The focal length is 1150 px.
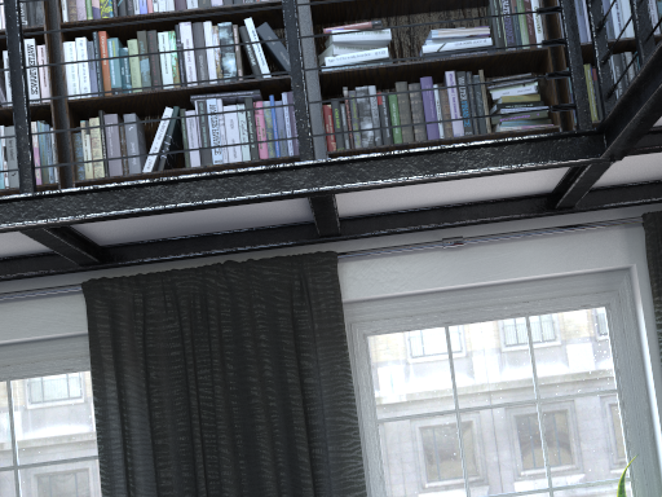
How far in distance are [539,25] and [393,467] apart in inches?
69.0

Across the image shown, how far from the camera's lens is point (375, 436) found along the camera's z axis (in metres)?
4.36

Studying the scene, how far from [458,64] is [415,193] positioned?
0.56 m

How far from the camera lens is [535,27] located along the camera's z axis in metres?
4.20

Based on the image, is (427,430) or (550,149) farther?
(427,430)

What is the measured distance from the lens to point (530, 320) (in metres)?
4.44

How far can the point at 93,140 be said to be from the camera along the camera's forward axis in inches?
166

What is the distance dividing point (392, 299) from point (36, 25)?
5.41ft

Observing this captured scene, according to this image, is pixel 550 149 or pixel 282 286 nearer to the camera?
pixel 550 149

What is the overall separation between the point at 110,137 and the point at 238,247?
601mm

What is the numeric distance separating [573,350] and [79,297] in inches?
74.7

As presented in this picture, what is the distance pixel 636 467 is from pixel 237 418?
1534mm

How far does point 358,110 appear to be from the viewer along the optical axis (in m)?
4.17

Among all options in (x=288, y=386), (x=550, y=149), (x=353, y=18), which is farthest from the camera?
(x=353, y=18)

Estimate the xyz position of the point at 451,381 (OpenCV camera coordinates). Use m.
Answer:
(0.47, 0.51, 4.39)

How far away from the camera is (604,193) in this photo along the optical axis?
14.1ft

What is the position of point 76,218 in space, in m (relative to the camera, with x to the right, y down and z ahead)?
(-0.74, -0.09, 3.44)

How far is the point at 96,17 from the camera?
4256 millimetres

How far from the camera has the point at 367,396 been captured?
4.39m

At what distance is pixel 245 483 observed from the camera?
4165 millimetres

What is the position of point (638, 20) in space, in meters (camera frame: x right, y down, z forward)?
(0.79, -0.59, 2.92)

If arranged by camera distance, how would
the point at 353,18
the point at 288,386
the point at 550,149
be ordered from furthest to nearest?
1. the point at 353,18
2. the point at 288,386
3. the point at 550,149
